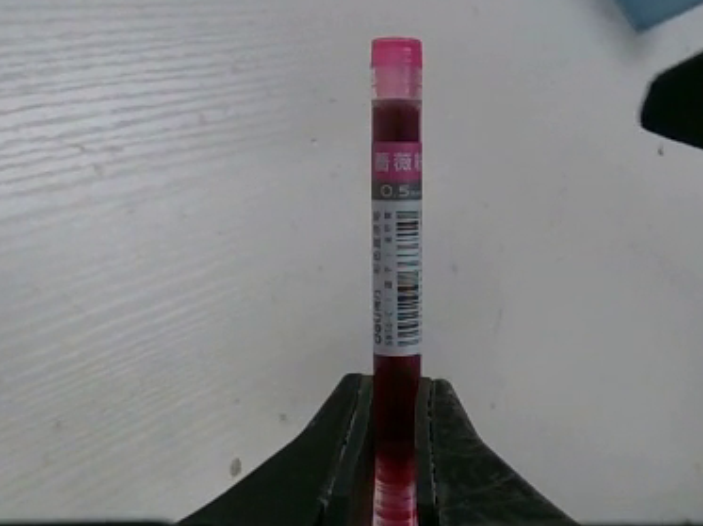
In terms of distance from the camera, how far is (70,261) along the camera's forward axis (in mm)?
235

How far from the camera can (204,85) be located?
27.2cm

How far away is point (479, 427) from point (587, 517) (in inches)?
3.28

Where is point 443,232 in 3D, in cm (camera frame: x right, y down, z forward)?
(4.1, -1.3, 32.3)

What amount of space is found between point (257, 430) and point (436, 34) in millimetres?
197

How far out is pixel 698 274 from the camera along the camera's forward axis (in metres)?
0.435

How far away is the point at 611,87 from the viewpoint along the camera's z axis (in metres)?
0.416

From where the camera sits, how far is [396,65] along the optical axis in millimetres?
134

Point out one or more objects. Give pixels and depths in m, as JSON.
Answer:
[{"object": "counter", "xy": [48, 131], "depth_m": 0.239}]

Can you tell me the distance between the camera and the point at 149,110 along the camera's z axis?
0.258 metres

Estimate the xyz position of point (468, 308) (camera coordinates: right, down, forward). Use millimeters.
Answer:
(52, 20, 324)

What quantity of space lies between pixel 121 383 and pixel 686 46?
0.418 meters

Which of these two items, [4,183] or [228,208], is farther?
[228,208]

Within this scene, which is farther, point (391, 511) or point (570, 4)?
point (570, 4)

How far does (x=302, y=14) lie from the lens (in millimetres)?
301

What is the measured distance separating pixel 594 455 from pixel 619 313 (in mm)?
79

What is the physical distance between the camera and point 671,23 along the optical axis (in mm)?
466

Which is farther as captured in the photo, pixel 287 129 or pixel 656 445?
pixel 656 445
